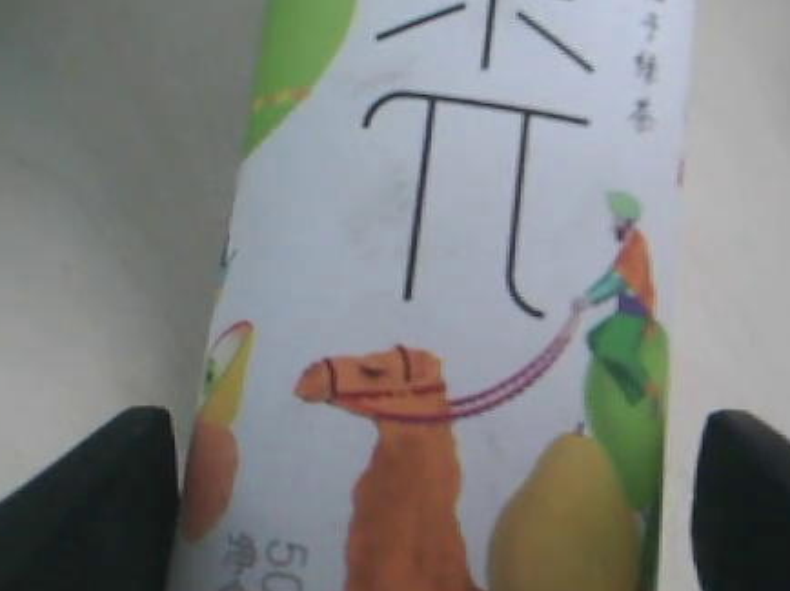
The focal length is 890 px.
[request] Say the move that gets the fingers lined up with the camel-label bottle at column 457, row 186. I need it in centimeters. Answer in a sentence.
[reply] Slide 0.1 cm to the right and 4.1 cm up.
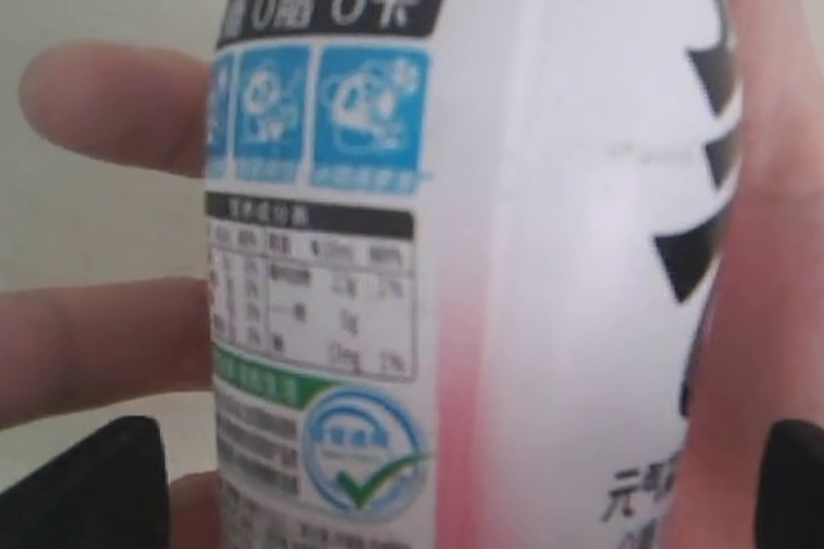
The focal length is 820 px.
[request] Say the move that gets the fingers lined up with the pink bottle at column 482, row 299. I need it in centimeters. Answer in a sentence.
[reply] Slide 0.0 cm to the right and 4.3 cm up.
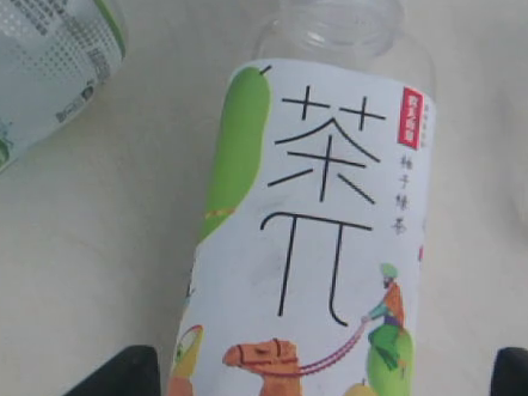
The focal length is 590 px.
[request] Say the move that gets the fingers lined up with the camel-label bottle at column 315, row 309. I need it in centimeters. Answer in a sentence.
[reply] Slide 0.3 cm to the left and 0.7 cm up.
